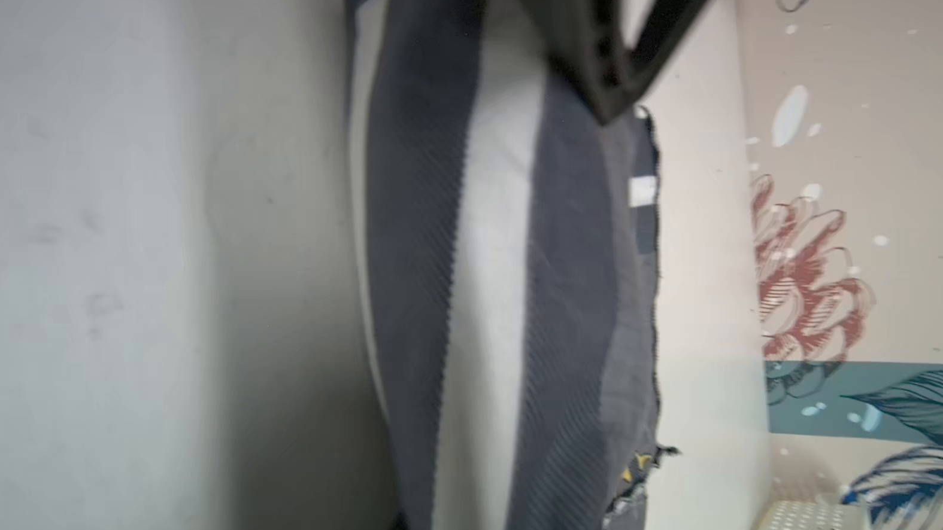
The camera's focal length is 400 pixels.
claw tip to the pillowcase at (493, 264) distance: 0.062 m
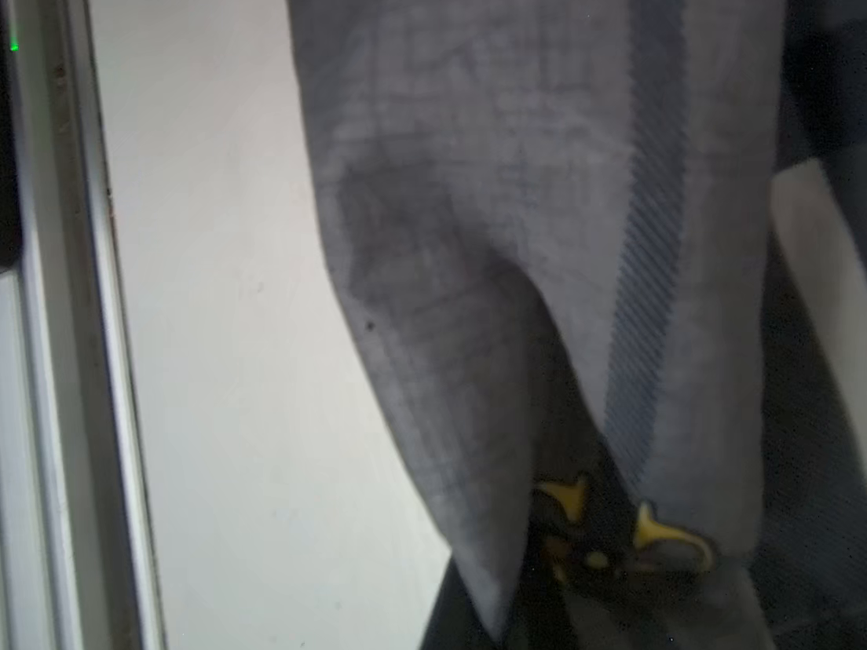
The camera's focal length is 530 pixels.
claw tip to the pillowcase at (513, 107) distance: 0.073 m
